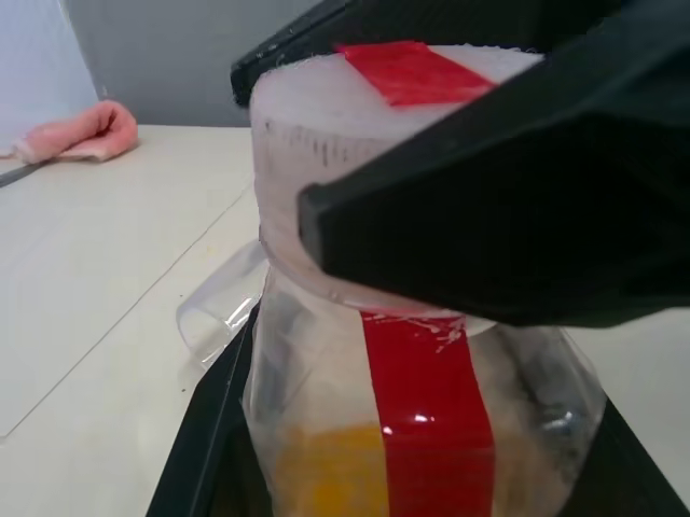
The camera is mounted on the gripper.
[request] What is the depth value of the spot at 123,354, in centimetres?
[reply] About 26.4 cm from the camera.
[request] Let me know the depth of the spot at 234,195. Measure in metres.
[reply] Depth: 0.447 m.
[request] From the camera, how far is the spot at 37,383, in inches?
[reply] Its depth is about 9.8 in.
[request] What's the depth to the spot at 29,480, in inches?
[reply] The depth is 7.8 in.
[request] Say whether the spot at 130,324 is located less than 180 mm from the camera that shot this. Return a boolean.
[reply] false
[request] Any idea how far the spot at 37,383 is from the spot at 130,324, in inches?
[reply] It comes to 2.4 in.
